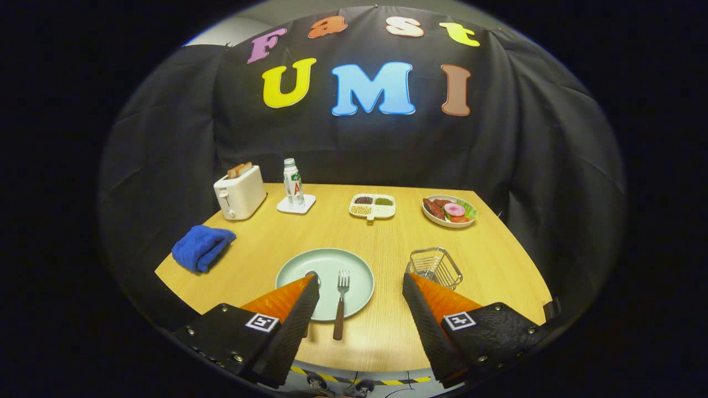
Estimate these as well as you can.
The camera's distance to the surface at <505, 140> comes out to 60.4 cm.
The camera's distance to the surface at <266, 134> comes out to 81.6 cm.
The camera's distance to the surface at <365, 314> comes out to 27.4 cm.
